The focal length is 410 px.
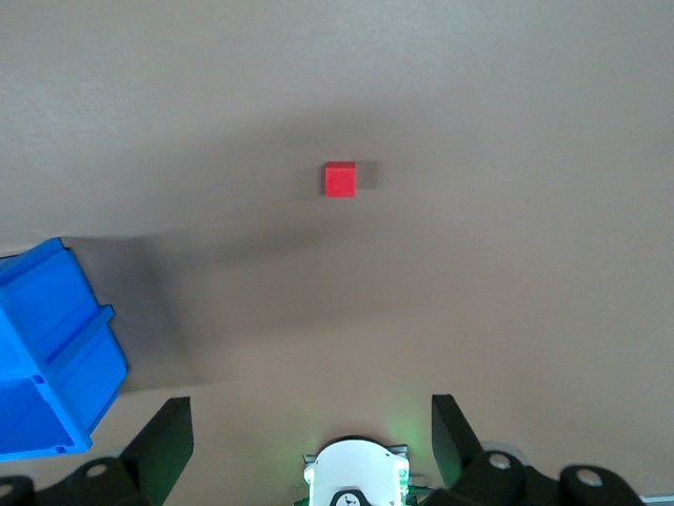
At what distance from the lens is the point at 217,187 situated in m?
0.523

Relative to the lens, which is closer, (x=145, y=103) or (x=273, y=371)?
(x=145, y=103)

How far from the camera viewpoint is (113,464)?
0.349 ft

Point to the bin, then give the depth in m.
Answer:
(53,348), 0.502 m

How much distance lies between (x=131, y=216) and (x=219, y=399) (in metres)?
0.331

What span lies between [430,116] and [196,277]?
381 millimetres

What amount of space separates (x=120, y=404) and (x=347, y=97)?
62.2cm

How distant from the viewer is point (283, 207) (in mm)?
532

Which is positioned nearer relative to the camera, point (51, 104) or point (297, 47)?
point (297, 47)

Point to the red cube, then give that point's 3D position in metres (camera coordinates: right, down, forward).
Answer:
[339,179], at (0.000, -0.088, 0.479)

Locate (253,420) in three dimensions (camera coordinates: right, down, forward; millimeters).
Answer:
(-148, 283, 696)

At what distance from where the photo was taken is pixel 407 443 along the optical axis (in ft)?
2.316

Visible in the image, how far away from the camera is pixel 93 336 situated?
57.5 cm

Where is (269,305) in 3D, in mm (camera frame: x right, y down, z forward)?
(-103, 74, 596)

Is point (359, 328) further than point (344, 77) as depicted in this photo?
Yes

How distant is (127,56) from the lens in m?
0.462

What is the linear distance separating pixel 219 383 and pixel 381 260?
1.116 feet

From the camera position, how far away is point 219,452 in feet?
2.406

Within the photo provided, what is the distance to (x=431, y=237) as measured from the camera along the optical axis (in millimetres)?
542
